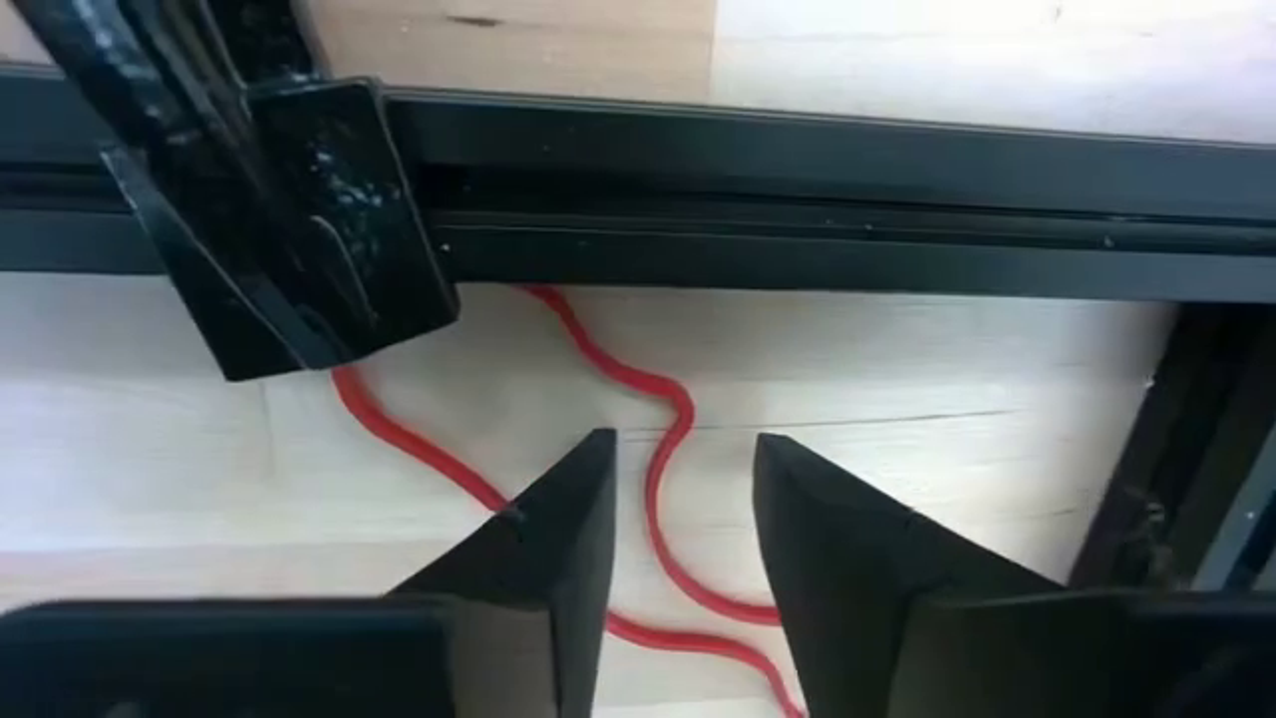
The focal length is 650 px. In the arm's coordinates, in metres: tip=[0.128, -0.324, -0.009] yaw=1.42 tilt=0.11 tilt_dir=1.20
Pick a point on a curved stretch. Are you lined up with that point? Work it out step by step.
Curved stretch: pixel (678, 431)
Going straight down, the gripper lands at: (693, 457)
Offset right in the image: about -0.003 m
Offset up in the image: about 0.006 m
Image right, in the arm's axes = (cos(yaw), sin(yaw)) = (cos(1.42), sin(1.42)) = (0.150, 0.989)
Image up, in the arm's axes = (-sin(yaw), cos(yaw)) = (-0.989, 0.150)
Move = offset right * image right + offset up * image up = -0.003 * (0.150, 0.989) + 0.006 * (-0.989, 0.150) = (-0.006, -0.002) m
Goal = tip + move = (0.128, -0.324) + (-0.006, -0.002) = (0.122, -0.326) m
Length of the move = sqrt((-0.006)^2 + (-0.002)^2) = 0.006 m
Lined up (within 0.02 m)? 0.006 < 0.02, so yes
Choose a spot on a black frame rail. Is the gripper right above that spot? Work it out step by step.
Black frame rail: pixel (800, 180)
Going straight down, the gripper lands at: (693, 457)
Offset right in the image: about 0.007 m
Offset up in the image: about 0.050 m
Image right, in the arm's axes = (cos(yaw), sin(yaw)) = (cos(1.42), sin(1.42)) = (0.150, 0.989)
Image up, in the arm's axes = (-sin(yaw), cos(yaw)) = (-0.989, 0.150)
Move = offset right * image right + offset up * image up = 0.007 * (0.150, 0.989) + 0.050 * (-0.989, 0.150) = (-0.048, 0.014) m
Goal = tip + move = (0.128, -0.324) + (-0.048, 0.014) = (0.080, -0.310) m
Length of the move = sqrt((-0.048)^2 + 0.014^2) = 0.050 m
Lined up (within 0.02 m)? 0.050 >= 0.02, so no
